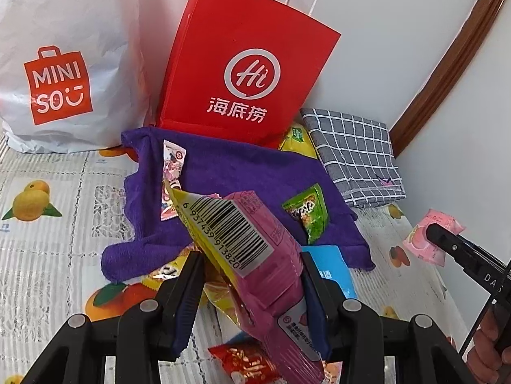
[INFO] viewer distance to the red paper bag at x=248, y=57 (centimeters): 30.9
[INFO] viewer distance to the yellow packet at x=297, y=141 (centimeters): 48.2
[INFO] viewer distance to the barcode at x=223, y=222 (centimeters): 10.0
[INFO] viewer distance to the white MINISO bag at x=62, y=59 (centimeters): 19.2
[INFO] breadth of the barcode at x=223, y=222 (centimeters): 1.7
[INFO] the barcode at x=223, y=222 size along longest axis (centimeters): 3.7
